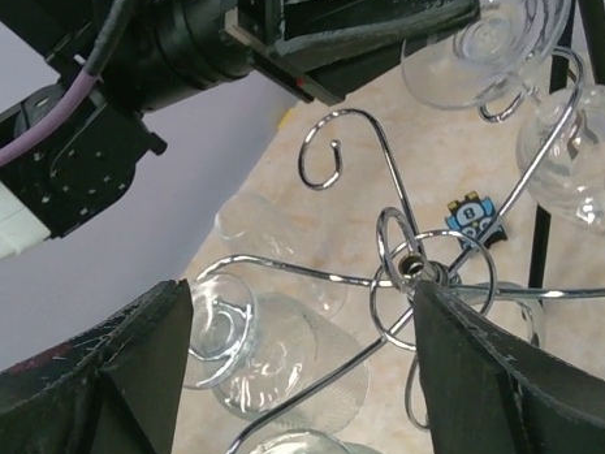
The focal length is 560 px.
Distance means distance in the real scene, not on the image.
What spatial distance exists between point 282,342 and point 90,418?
198 millimetres

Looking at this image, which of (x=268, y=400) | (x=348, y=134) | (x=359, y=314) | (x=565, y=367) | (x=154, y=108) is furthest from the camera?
(x=348, y=134)

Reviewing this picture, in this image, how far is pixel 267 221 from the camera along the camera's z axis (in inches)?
32.12

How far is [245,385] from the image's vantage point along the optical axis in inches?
10.77

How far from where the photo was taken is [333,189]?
0.786 meters

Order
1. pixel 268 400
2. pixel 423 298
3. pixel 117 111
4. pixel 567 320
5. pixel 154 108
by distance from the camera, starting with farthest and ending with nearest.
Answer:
1. pixel 567 320
2. pixel 154 108
3. pixel 117 111
4. pixel 268 400
5. pixel 423 298

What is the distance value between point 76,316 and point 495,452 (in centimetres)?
80.5

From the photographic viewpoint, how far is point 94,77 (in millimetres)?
287

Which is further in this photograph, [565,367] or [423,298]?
[423,298]

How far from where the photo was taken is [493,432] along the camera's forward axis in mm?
85

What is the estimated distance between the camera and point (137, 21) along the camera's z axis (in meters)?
0.296

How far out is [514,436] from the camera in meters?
0.077

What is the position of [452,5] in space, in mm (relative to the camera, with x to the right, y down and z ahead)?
(59, -87, 217)

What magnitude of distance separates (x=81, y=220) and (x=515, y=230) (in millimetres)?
452

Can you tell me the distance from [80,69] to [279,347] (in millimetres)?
176

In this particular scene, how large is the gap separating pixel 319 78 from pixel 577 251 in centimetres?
40.4

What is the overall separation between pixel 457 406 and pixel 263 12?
0.660ft

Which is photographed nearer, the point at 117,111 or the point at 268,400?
the point at 268,400

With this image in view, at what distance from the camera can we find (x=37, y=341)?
2.529 ft

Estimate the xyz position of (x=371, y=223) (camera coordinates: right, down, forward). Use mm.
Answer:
(88, -5, 714)

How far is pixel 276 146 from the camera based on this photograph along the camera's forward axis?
3.001 feet

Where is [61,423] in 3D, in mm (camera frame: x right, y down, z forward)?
(-31, 25, 73)

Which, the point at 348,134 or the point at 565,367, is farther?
the point at 348,134
